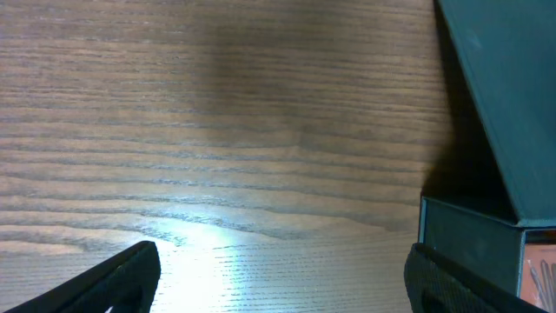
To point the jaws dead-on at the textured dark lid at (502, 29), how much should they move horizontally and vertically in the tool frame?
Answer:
right 16.1 cm, up 6.6 cm
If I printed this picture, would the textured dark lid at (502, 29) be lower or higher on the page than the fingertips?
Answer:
higher
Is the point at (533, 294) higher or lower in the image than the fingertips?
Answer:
lower
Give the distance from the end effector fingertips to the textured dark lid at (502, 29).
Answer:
approx 23.0 cm
